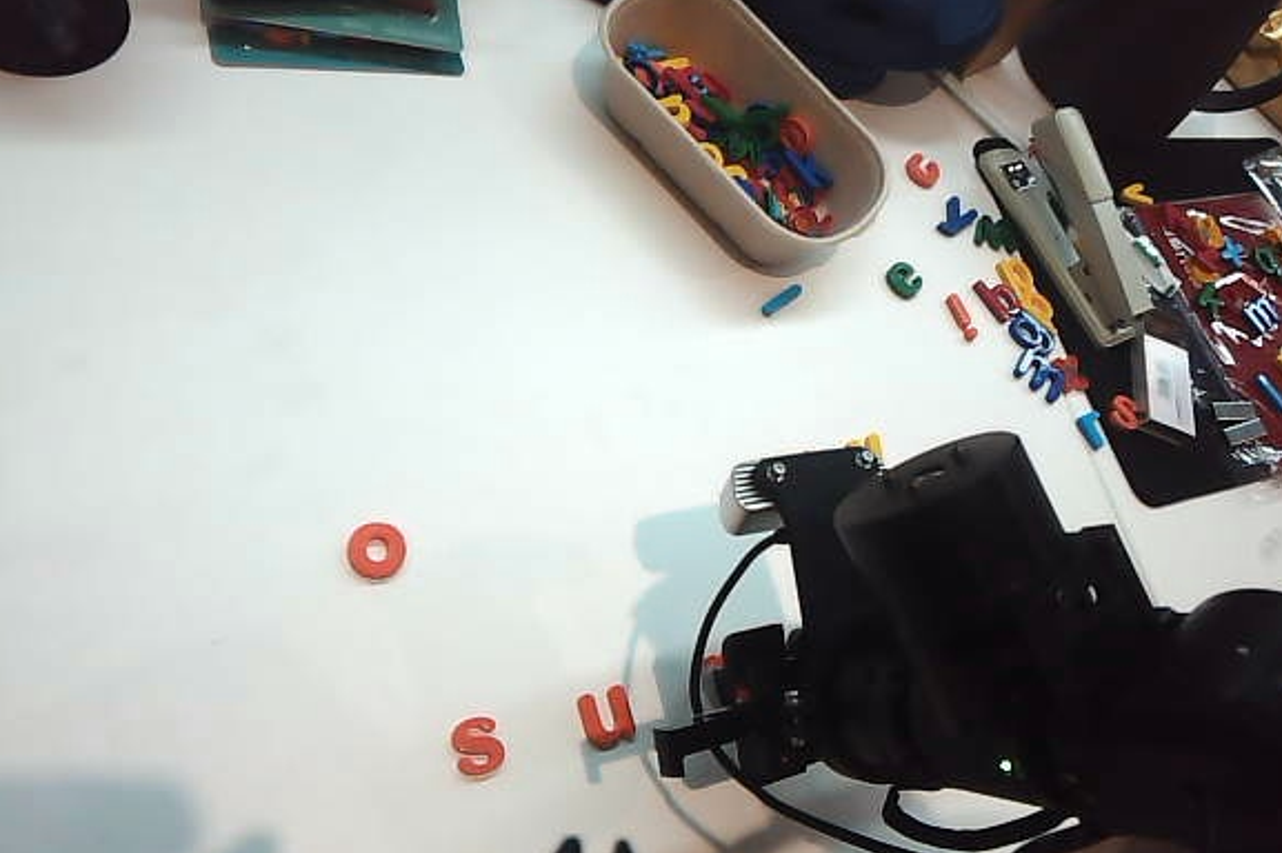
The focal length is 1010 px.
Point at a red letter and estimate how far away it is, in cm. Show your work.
Position in the image: (474, 738)
Endpoints: (470, 718), (485, 774)
Size in the image = sqrt((485 - 470)^2 + (774 - 718)^2) = 58 px
Actual size: about 2.4 cm
Distance from the camera = focal length * actual size / size in the image = 1010 * 2.4 / 58 = 41.8 cm
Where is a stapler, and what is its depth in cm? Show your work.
Position in the image: (1056, 194)
Endpoints: (1033, 150), (1126, 340)
Size in the image = sqrt((1126 - 1033)^2 + (340 - 150)^2) = 212 px
Actual size: about 14.6 cm
Distance from the camera = focal length * actual size / size in the image = 1010 * 14.6 / 212 = 69.6 cm
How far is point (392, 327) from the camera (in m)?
0.492
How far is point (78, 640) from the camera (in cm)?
38.9
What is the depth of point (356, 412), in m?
0.467
